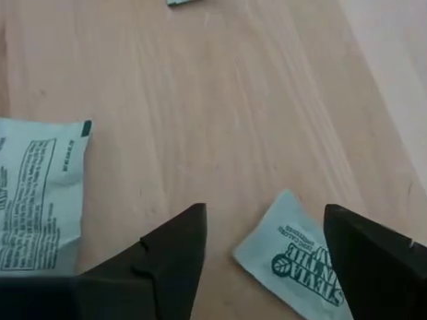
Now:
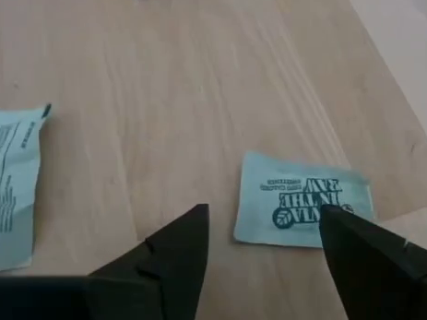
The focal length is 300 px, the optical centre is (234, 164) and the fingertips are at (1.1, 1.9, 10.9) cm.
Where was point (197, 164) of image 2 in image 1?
[235, 197]
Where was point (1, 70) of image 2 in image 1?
[24, 71]
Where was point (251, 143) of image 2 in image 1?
[283, 178]
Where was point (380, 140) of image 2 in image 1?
[386, 182]
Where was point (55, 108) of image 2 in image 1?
[93, 125]
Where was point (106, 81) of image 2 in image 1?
[144, 99]
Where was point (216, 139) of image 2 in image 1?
[251, 171]
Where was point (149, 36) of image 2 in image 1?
[184, 52]
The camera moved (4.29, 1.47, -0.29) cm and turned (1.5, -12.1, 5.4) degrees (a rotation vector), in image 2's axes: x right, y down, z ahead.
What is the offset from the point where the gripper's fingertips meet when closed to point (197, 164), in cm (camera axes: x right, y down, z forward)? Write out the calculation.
Match in image 1: (235, 197)
Lens distortion: small
Corrected for the turn = (235, 197) rotated by (-1.5, 12.1, -5.4) degrees = (303, 203)
Disparity in x = 303 - 197 = 106 px
Pixels from centre = 303 - 234 = 69 px
Depth = (focal length * move right - pixels from centre * move ahead) / disparity = (300 * 4.29 - 69 * (-0.29)) / 106 = (1287 - (-20.01)) / 106 = 1307.01 / 106 = 12.3 cm
Right of the camera = (x - centre x) * depth / focal length = (197 - 234) * 12.3 / 300 = -1.5 cm
Down from the camera = (y - centre y) * depth / focal length = (164 - 164) * 12.3 / 300 = 0.0 cm
From the fingertips = (right, down, depth) - fingertips = (-1.5, 0.0, 12.3) - (1.1, 1.9, 10.9) = (-2.6, -1.9, 1.4) cm
If I closed now, would that point be between the fingertips? no
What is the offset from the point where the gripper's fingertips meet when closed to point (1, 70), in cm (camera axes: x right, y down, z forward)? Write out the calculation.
Match in image 1: (24, 71)
Lens distortion: small
Corrected for the turn = (24, 71) rotated by (-1.5, 12.1, -5.4) degrees = (102, 104)
Disparity in x = 102 - 1 = 101 px
Pixels from centre = 102 - 234 = -132 px
Depth = (focal length * move right - pixels from centre * move ahead) / disparity = (300 * 4.29 - (-132) * (-0.29)) / 101 = (1287 - 38.28) / 101 = 1248.72 / 101 = 12.4 cm
Right of the camera ~ -9.8 cm
Down from the camera ~ -3.9 cm
From the fingertips = (right, down, depth) - fingertips = (-9.8, -3.9, 12.4) - (1.1, 1.9, 10.9) = (-10.9, -5.8, 1.5) cm
If I closed now, would that point be between the fingertips? no
